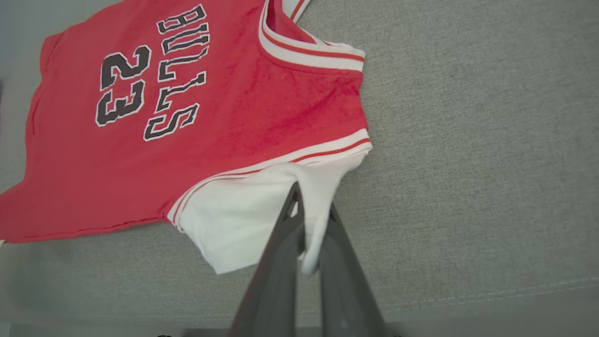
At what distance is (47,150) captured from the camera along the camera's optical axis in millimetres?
267

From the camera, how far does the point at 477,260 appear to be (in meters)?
0.146

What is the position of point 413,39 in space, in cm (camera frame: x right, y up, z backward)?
(9.1, 10.2, -18.0)

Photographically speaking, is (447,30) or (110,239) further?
(110,239)

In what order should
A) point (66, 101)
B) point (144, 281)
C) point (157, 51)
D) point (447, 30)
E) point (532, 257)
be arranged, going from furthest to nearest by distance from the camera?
point (66, 101)
point (157, 51)
point (144, 281)
point (447, 30)
point (532, 257)

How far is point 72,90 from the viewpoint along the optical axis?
0.281 m

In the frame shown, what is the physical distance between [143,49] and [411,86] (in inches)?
11.00

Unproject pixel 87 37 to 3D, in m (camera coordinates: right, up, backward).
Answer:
(-0.289, 0.178, -0.300)

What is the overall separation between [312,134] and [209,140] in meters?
0.091

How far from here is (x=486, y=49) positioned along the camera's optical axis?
166mm

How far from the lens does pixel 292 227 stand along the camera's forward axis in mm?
75

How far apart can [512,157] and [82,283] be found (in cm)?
39.3

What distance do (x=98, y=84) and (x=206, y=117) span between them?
17.5cm

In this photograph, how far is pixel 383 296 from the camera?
0.524ft

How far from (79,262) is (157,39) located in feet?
0.830

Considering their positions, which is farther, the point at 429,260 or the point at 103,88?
the point at 103,88

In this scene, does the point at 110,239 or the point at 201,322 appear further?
the point at 110,239

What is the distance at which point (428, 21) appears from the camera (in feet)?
0.593

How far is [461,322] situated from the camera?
14.6cm

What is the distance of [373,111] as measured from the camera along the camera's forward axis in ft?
0.577

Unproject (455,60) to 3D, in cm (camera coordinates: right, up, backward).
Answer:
(11.7, 8.0, -16.9)

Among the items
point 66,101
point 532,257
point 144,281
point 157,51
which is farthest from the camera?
point 66,101
